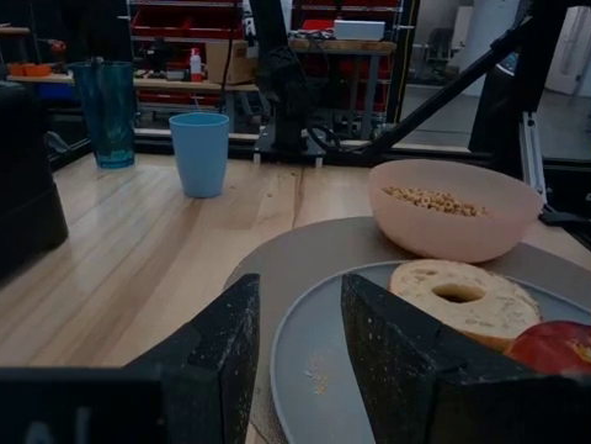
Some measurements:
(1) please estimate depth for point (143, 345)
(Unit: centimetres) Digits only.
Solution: 28.5
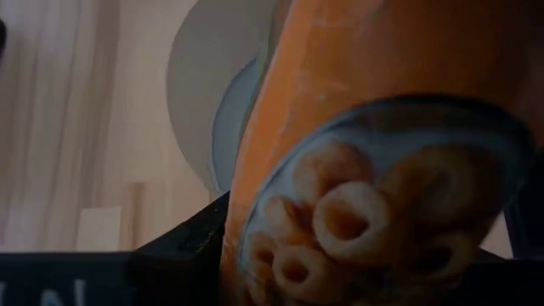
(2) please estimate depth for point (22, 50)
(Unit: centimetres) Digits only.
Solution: 32.0
